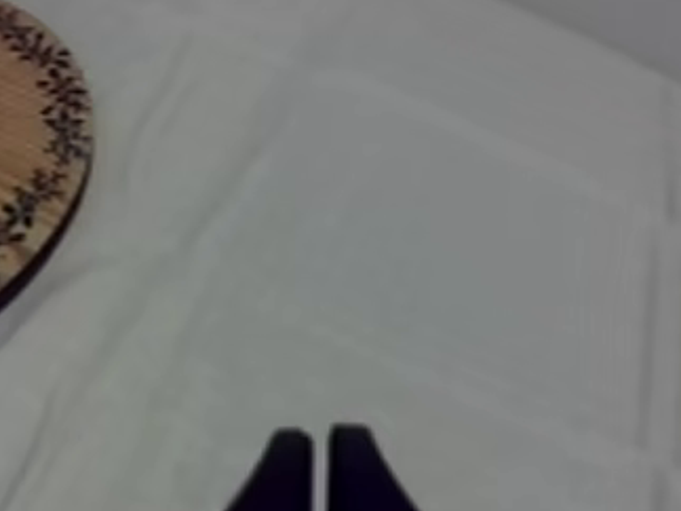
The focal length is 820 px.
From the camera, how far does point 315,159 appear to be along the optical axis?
0.422m

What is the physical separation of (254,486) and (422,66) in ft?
1.459

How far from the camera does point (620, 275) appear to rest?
415 mm

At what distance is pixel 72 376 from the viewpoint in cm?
30.1

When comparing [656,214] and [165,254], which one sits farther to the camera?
[656,214]

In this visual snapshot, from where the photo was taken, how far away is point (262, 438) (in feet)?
0.987

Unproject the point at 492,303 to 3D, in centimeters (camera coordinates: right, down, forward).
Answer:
(7.1, 2.2, 37.9)

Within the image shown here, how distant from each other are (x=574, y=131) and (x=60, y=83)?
31.0 centimetres

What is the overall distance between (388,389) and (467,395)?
0.034m

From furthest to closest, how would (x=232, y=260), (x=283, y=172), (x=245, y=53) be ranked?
(x=245, y=53) > (x=283, y=172) > (x=232, y=260)

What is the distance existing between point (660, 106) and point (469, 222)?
0.778 ft

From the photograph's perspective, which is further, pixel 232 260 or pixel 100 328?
pixel 232 260

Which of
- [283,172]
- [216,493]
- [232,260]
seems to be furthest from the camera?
[283,172]

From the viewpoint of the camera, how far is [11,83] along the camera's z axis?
406mm

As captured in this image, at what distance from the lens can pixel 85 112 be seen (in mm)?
397

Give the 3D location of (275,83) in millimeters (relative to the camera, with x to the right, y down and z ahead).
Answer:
(-37, -98, 461)

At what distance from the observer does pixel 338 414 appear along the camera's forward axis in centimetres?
31.7

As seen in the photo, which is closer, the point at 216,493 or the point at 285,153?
the point at 216,493

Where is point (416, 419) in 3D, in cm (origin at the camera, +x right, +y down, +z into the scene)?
(3.0, 6.6, 32.4)

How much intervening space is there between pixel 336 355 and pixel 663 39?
0.411 m

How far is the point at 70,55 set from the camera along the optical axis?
43.1cm

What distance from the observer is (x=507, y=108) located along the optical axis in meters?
0.498

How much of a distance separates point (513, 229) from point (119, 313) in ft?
0.674
